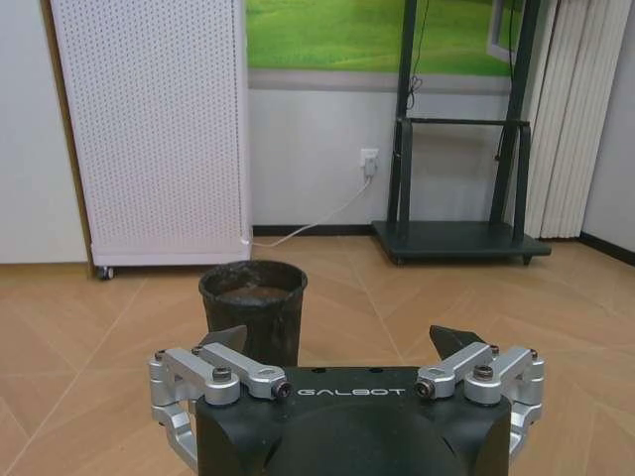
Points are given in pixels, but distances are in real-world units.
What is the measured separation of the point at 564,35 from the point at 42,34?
1946 mm

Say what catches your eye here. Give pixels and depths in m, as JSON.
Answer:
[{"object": "trash bin", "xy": [253, 310], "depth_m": 0.739}]

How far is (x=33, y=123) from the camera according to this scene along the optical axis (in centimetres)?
122.7

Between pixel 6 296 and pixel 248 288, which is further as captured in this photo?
pixel 6 296

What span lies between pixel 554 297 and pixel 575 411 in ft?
2.042

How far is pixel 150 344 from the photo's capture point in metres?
1.062

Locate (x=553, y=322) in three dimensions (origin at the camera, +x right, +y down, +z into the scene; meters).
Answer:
(0.743, 0.253, 1.238)

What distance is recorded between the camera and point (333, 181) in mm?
1905

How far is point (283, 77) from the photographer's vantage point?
5.651 ft

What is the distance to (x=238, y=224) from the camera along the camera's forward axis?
1.422m

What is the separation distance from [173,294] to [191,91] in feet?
2.221

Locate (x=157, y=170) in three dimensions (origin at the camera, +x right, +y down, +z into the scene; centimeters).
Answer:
(-55.3, -25.0, 132.5)

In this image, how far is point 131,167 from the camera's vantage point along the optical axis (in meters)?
1.313

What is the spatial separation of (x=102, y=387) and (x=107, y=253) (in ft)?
2.113

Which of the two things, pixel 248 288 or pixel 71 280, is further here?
pixel 71 280

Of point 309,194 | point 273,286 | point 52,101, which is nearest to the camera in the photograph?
point 273,286

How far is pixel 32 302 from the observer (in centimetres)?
125.1

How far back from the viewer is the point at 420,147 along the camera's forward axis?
1.880 meters
